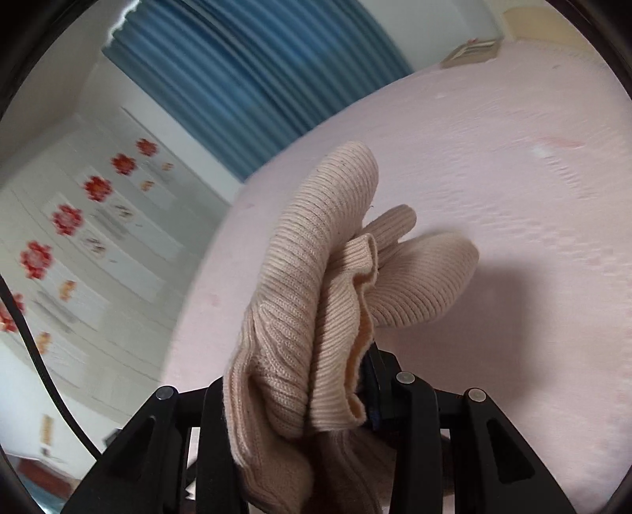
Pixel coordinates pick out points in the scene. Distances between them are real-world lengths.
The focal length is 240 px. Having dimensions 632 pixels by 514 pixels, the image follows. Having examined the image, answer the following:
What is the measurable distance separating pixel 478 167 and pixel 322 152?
2.302 ft

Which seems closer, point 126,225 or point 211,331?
point 211,331

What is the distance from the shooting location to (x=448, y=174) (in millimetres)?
412

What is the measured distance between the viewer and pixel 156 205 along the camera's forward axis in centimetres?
167.2

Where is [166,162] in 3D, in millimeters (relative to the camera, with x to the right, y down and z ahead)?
(-1501, -1048, 1869)

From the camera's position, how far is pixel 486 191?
0.330 m

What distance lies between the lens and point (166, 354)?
4.413ft

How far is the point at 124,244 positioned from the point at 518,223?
2.013 meters

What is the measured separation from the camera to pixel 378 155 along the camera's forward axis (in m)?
0.629

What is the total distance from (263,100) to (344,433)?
85.27 inches

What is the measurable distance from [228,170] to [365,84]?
1.470 metres

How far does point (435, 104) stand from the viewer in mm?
621

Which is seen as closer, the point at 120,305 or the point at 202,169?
the point at 120,305

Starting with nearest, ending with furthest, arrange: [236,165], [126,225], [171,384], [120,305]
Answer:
[171,384]
[120,305]
[126,225]
[236,165]

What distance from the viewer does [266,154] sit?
6.549ft

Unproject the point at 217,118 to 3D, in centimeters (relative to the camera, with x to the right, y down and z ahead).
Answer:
(-89.1, -133.1, 169.8)

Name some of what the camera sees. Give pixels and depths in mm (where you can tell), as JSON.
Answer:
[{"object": "bunched beige ribbed knit garment", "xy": [316, 277]}, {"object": "pink bed", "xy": [514, 198], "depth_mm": 286}]

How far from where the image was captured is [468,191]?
1.176 ft
